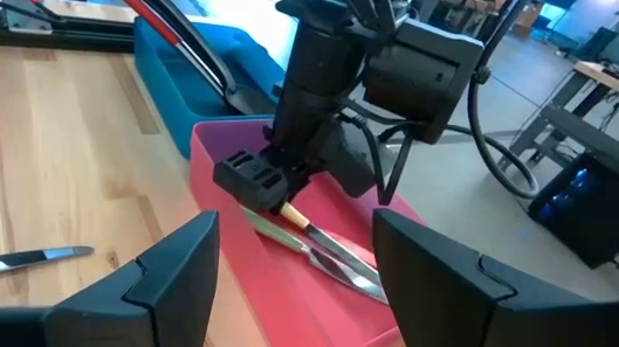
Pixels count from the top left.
How far to the side of the end effector does the blade @ (324, 262) lie?
(A) right 5 centimeters (B) left 5 centimeters
A
How far is the blade @ (324, 262) from where the picture was taken?
(A) 76 centimeters (B) 38 centimeters (C) 9 centimeters (D) 19 centimeters
B
If the hand keeps moving straight where it points, how far until the fingertips are level with the pale yellow handle @ (290, 214)?
(A) 26 centimeters (B) 14 centimeters (C) 8 centimeters (D) 4 centimeters
A
